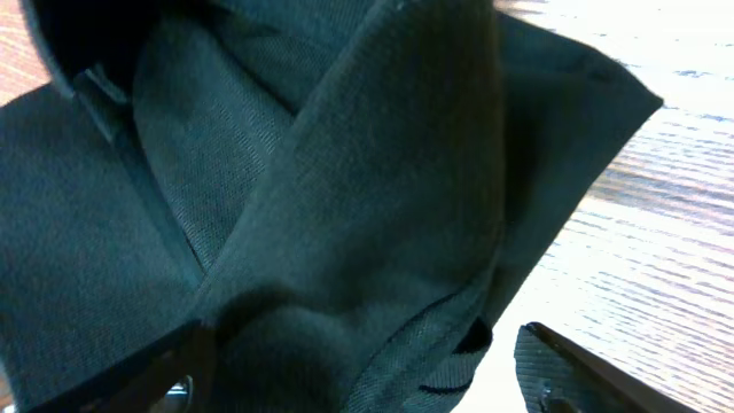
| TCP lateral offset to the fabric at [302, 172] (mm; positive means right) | -14 |
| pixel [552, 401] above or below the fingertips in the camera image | below |
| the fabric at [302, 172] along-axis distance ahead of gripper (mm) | 8 |
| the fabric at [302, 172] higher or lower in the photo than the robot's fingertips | higher |
